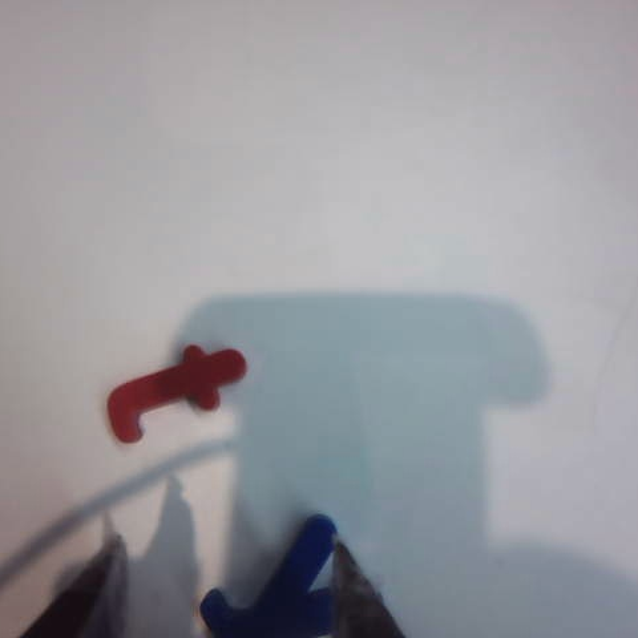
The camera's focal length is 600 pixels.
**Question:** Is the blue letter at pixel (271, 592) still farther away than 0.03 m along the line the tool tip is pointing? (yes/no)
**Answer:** No

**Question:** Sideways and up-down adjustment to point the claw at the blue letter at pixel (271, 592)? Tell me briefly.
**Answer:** The offset is 0.006 m right and 0.032 m down.

